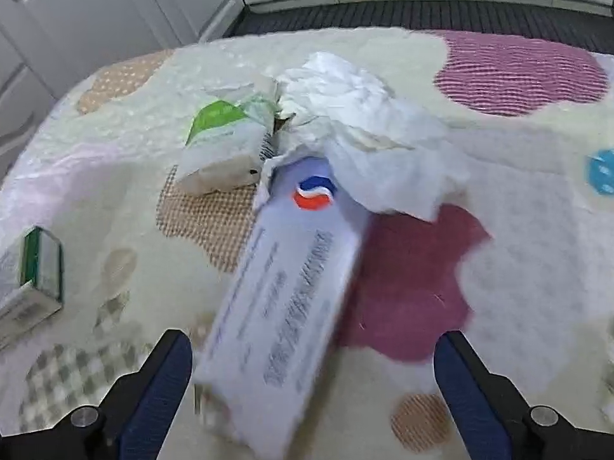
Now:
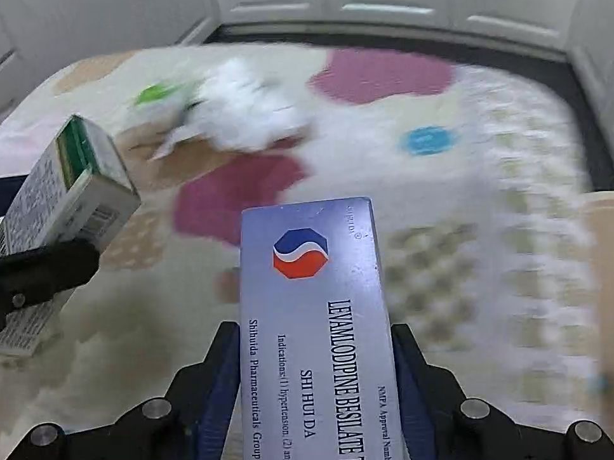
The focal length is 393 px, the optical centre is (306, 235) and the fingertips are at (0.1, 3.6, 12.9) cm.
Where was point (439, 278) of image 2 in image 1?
out of view
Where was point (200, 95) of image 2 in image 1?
[290, 107]
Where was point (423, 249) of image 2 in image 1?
out of view
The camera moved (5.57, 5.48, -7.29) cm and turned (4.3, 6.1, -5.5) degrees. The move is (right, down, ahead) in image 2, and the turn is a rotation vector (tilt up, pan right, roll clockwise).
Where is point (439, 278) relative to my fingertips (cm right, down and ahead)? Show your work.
Match in image 1: out of view, so can't triangulate
Depth ≈ 18.2 cm
Right of the camera ≈ 6.4 cm
Down from the camera ≈ 2.1 cm
Offset = (right, down, depth) − fingertips = (6.4, 2.1, 18.2) − (0.1, 3.6, 12.9) = (6.3, -1.5, 5.3) cm
Between the fingers? no
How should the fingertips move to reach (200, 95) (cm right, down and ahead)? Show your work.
Match in image 1: (290, 107)
Lens distortion: too large to triangulate
Depth ≈ 26.7 cm
Right of the camera ≈ -7.8 cm
Down from the camera ≈ -10.3 cm
Offset = (right, down, depth) − fingertips = (-7.8, -10.3, 26.7) − (0.1, 3.6, 12.9) = (-7.9, -13.9, 13.8) cm
Between the fingers? no
